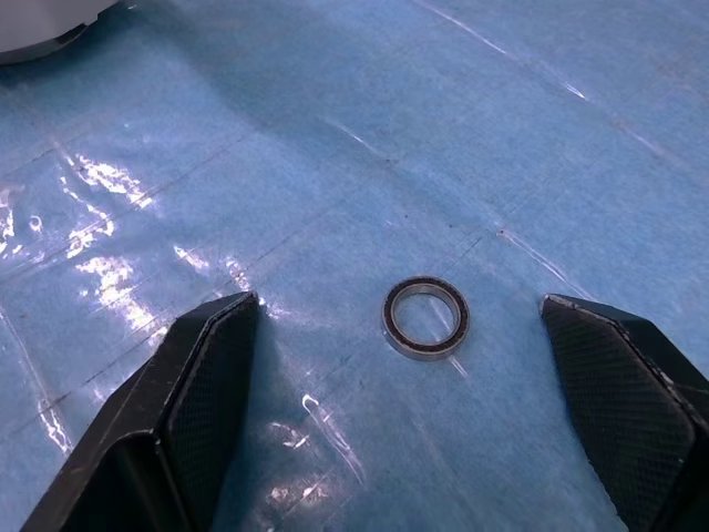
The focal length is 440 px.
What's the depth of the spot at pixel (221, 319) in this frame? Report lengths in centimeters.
The range from the camera to the spot at pixel (221, 319) is 7.8 centimeters.
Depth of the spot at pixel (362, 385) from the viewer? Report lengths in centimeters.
The estimated depth of the spot at pixel (362, 385) from the camera is 9.8 centimeters.
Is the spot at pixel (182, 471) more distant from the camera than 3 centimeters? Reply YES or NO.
YES
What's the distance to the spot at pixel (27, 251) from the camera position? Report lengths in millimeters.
The depth of the spot at pixel (27, 251) is 117 millimeters.
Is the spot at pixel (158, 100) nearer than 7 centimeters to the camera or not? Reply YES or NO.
NO
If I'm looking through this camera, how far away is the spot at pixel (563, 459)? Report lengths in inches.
The spot at pixel (563, 459) appears at a camera distance of 3.5 inches.
